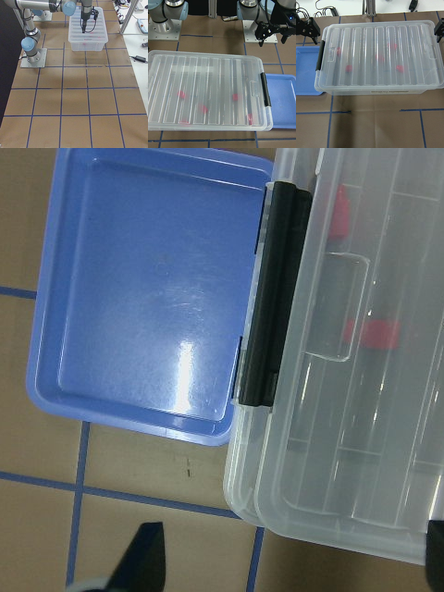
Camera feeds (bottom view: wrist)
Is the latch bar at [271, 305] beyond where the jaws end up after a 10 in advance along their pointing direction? Nope
